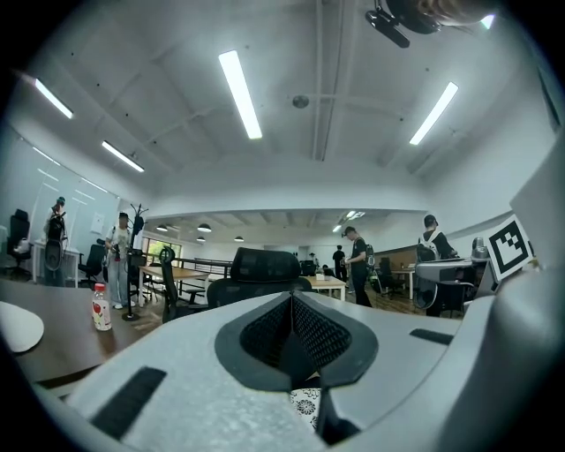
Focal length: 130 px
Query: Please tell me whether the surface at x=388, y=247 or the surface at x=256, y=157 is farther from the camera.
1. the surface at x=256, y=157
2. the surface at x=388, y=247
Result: 2. the surface at x=388, y=247
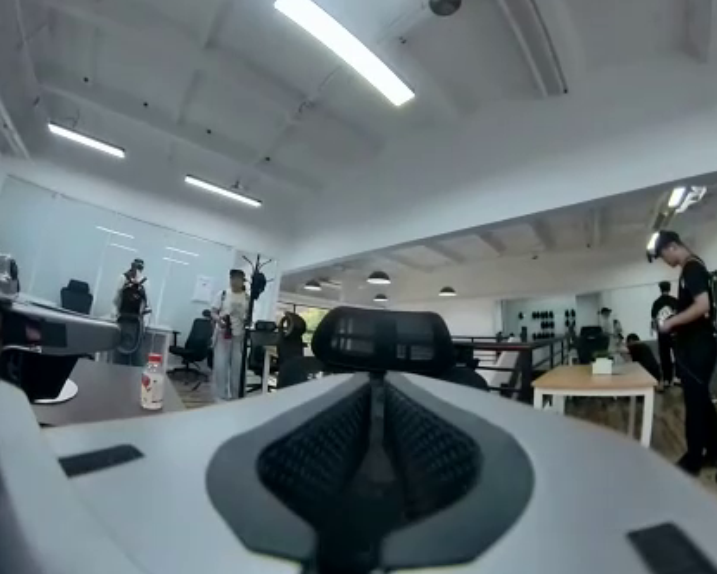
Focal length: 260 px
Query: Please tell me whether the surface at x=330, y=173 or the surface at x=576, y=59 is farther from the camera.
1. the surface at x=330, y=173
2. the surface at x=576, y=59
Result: 1. the surface at x=330, y=173
